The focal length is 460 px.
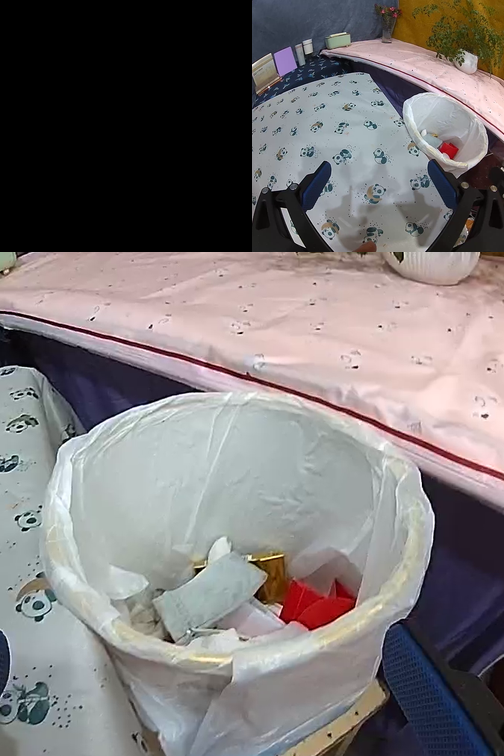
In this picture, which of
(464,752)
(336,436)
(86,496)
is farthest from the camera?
(336,436)

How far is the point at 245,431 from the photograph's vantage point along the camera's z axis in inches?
15.51

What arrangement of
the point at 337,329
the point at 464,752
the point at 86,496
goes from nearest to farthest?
the point at 464,752 → the point at 86,496 → the point at 337,329

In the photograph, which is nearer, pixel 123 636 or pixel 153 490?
pixel 123 636

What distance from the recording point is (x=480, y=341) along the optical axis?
433 mm

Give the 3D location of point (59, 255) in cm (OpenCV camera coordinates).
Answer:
(-43.3, -58.3, 89.8)

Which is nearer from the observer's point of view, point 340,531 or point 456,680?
point 456,680

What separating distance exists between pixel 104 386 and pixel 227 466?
1.571 feet

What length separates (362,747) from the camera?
81.2 centimetres

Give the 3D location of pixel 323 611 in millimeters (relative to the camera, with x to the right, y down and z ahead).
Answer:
(61, 90, 382)

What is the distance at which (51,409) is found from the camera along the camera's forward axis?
1.779 ft

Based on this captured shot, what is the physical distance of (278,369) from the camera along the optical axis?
37.2 centimetres

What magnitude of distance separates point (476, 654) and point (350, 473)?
1.284 ft

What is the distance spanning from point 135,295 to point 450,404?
0.45 metres

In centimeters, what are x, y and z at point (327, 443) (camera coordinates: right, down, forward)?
(6.1, -4.8, 36.5)

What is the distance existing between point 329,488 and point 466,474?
123 millimetres

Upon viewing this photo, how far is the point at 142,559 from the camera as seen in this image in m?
0.42

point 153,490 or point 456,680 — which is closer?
point 456,680

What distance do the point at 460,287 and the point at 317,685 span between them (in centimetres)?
60.7

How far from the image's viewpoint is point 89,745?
184mm

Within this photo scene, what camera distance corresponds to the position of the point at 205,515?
44.4cm

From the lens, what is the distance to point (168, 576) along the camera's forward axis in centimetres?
45.7

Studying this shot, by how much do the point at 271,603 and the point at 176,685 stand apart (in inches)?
9.49
